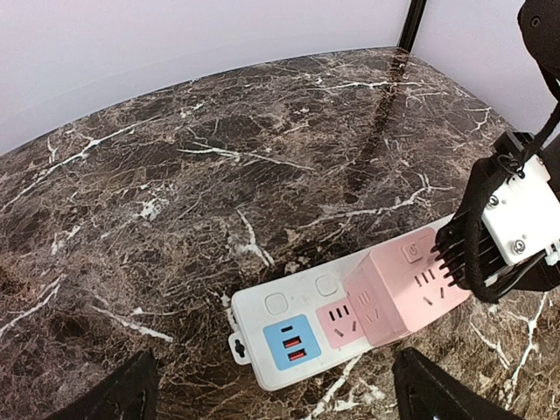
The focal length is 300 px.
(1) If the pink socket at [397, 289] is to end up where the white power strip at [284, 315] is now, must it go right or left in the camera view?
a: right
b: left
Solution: b
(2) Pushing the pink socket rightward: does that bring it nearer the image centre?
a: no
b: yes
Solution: a
